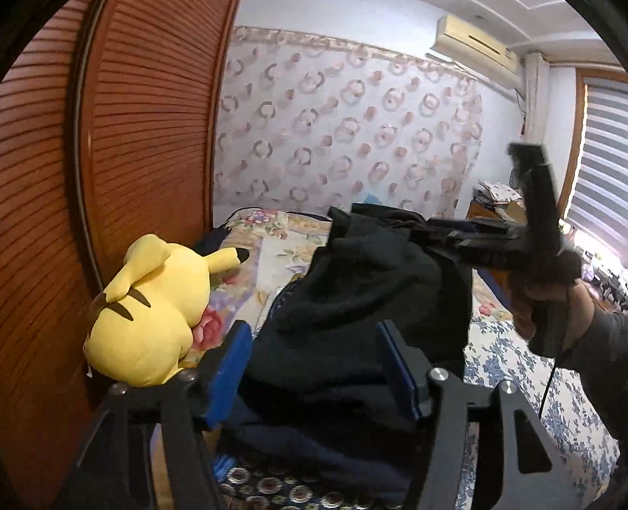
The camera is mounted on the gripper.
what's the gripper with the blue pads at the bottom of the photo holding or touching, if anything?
dark fabric between its jaws
Work out how far the louvred wooden wardrobe doors near (x=125, y=152) is from the camera's viewpoint. Give it in cm. No need to be exact. Write numbers in words.
forty-two centimetres
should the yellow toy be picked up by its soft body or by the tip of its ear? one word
body
How far is the bed near (x=517, y=356) from where the picture was taken, in cm? No need to be exact. Write numbers in words.
thirty centimetres
How far into the scene is the point at (x=155, y=369), counting from the camera, in cm? No need to be exact. Write numbers in words.
thirty-four centimetres
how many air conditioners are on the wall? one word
one
